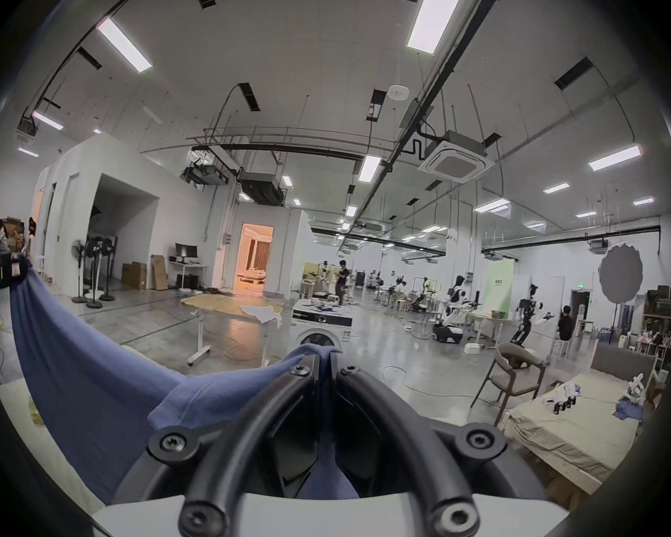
Operator: From this vantage point, how far off is the point at (449, 273)?
a. 6.53 m
b. 10.64 m
c. 17.33 m
Robot: a. 6.53 m
Operator: Figure out whether the point at (225, 216) or the point at (186, 269) is nearer the camera.
a. the point at (225, 216)
b. the point at (186, 269)
Robot: b. the point at (186, 269)
Operator: Would you say the point at (190, 252) is behind the point at (376, 156), depth-wise, from the camera's view?
a. No
b. Yes
Robot: b. Yes
Operator: How much distance separates the camera from the point at (237, 361)?
a. 0.71 m
b. 1.03 m
c. 1.51 m
d. 2.20 m
Robot: d. 2.20 m
Operator: I want to know how far the point at (506, 314) is from the camera.
a. 17.51 m
b. 1.71 m
c. 3.71 m
d. 8.06 m
Robot: c. 3.71 m
Operator: The point at (237, 361) is how far from the point at (376, 156)?
a. 2.43 m
b. 3.98 m
c. 1.48 m
Robot: b. 3.98 m
